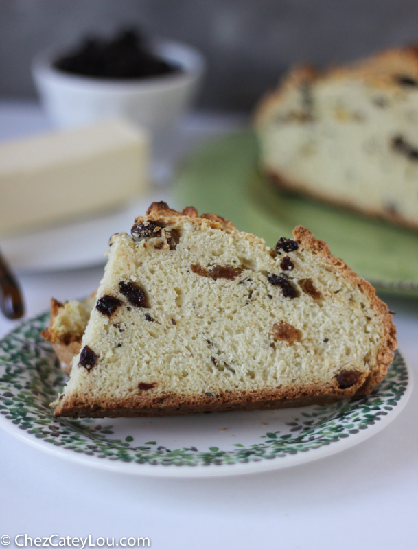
Please, the length of the small white bowl? Tell me briefly.
Answer:
Somewhere around 9.4 cm.
Estimate the distance from the camera to the small white bowl. Tell me briefly.
Answer:
That's 51.9 cm.
